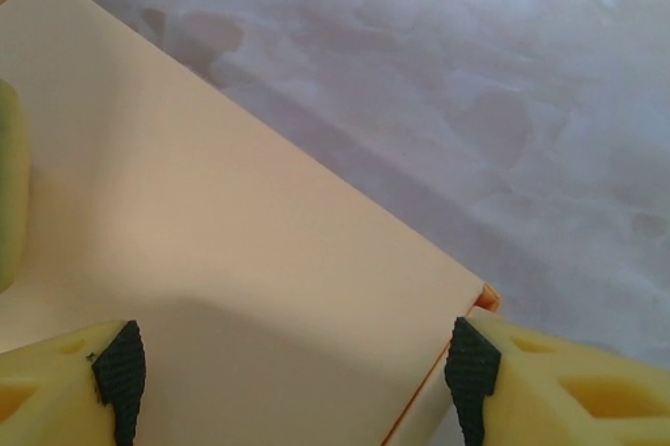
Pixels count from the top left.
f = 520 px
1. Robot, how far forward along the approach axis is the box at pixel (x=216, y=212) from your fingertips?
~2.1 cm.
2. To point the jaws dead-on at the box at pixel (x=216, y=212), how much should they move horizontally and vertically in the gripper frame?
Left 1.7 cm and up 1.5 cm.
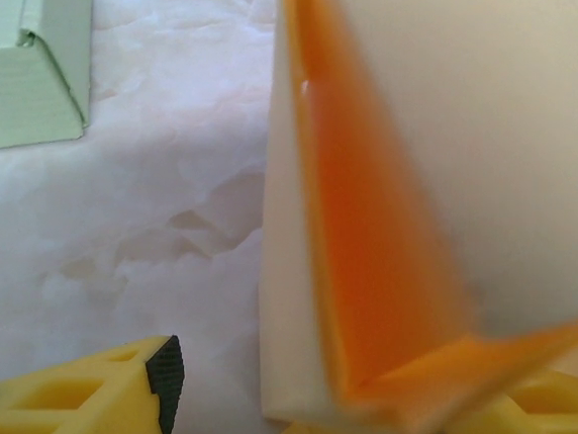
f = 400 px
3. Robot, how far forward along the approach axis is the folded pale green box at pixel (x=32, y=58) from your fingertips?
~5.7 cm.
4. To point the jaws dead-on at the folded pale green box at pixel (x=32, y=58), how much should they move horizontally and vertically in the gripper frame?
Left 8.1 cm and up 6.2 cm.
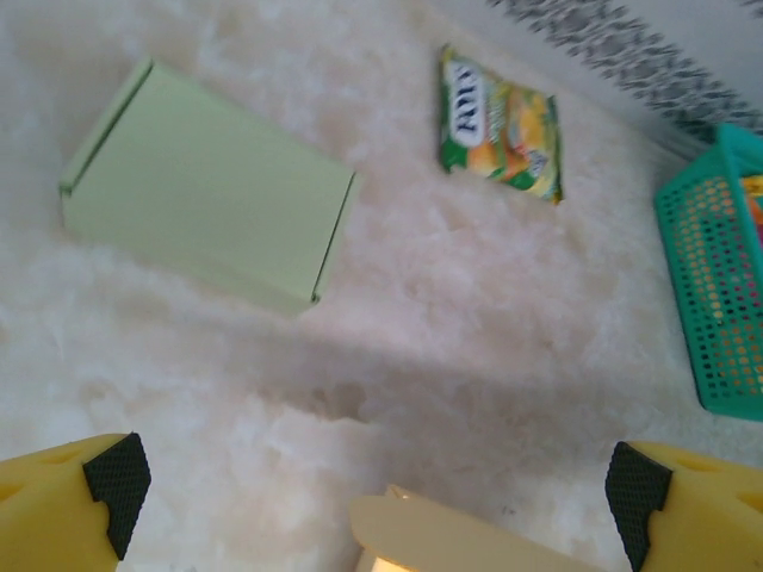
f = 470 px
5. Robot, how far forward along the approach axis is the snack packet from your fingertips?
~41.7 cm.
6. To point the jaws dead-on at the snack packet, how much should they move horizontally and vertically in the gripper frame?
Right 12.0 cm and up 3.2 cm.
